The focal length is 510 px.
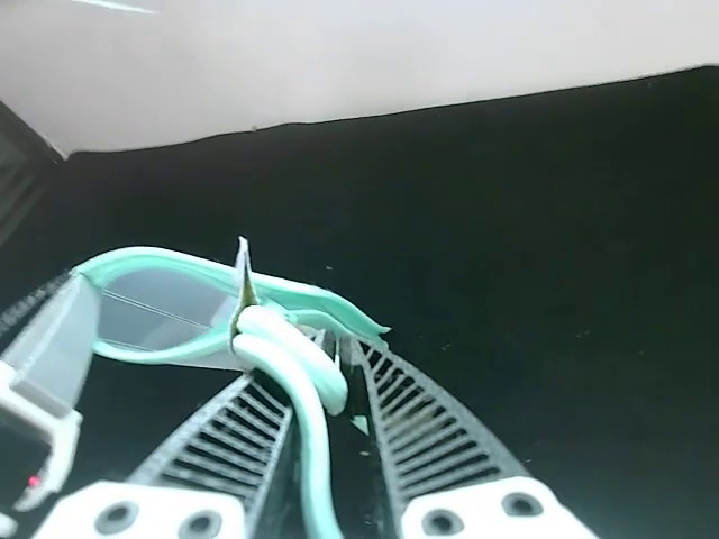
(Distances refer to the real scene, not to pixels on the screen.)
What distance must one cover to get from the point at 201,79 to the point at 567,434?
493mm

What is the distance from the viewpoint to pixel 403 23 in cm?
44.4

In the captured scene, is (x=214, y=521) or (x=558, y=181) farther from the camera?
(x=558, y=181)

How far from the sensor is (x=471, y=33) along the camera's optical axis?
17.37 inches

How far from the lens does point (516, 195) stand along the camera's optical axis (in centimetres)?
43.0

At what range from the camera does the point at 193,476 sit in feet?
0.291

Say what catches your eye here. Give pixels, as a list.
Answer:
- mint pull cord [293,371]

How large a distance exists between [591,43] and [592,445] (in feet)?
1.065

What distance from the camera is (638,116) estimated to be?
0.431m

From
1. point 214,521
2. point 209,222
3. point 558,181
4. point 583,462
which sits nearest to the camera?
point 214,521

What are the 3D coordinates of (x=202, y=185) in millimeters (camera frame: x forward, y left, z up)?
(587, 196, 97)

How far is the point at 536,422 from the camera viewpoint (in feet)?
1.081

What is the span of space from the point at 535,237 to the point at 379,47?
228 millimetres

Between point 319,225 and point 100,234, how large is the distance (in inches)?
11.50

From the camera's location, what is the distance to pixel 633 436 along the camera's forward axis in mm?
307

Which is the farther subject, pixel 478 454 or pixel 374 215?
pixel 374 215

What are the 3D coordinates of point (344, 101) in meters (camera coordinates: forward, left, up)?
(0.539, 0.030, 0.179)

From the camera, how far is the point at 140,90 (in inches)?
23.03
